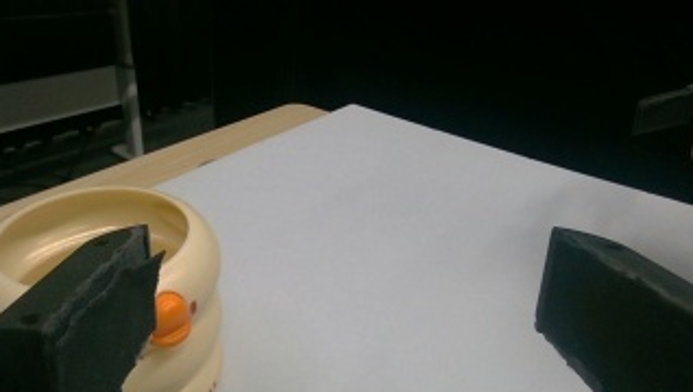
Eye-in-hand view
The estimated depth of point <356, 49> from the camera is 105.3 cm.
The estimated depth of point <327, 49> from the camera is 111.9 cm.
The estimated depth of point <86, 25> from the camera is 169.3 cm.
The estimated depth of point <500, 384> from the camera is 28.4 cm.
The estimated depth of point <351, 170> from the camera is 50.6 cm.
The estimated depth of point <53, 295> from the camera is 5.8 cm.
